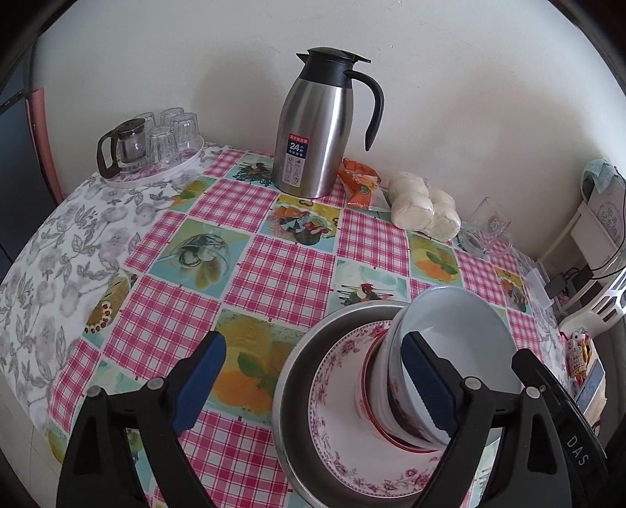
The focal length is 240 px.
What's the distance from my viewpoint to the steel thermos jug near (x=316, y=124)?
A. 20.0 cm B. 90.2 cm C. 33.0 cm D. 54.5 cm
C
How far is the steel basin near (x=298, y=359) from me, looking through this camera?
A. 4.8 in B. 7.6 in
B
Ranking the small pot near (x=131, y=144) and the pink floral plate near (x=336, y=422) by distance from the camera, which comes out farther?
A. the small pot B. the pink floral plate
A
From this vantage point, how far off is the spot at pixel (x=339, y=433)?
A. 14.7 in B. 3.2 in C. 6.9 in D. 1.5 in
C
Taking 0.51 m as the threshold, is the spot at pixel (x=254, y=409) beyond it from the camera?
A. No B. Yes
A
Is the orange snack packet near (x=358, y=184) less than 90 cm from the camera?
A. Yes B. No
A
